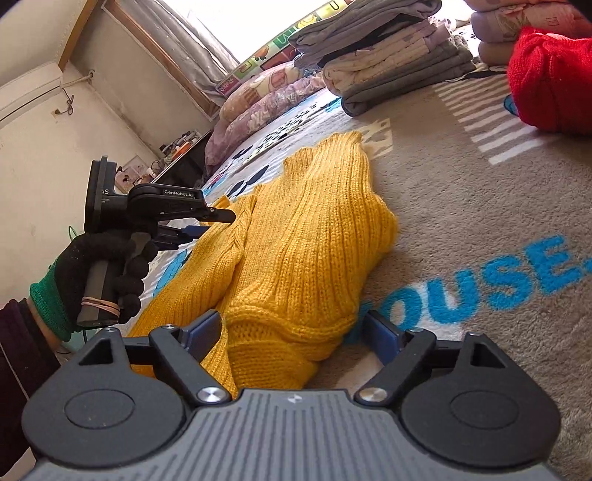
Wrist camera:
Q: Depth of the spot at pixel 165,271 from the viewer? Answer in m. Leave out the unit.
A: 0.505
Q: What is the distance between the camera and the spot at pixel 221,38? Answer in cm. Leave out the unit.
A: 137.6
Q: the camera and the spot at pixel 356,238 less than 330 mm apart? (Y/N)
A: Y
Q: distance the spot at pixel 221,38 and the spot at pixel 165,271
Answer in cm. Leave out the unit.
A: 168.1
